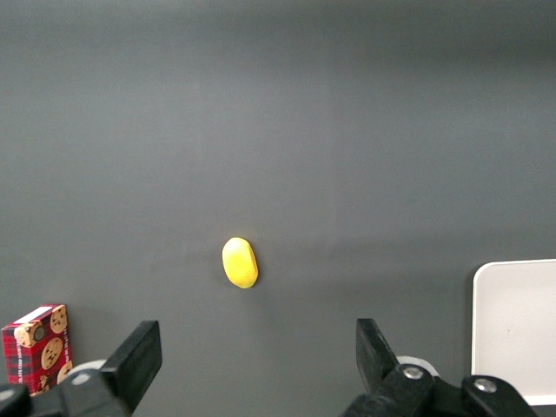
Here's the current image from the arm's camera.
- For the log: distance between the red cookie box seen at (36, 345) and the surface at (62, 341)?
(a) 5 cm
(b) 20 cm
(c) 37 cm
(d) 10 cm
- a
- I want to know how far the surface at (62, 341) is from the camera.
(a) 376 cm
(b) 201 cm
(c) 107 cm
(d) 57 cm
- d
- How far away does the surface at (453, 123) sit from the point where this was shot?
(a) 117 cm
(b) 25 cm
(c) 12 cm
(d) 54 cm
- d
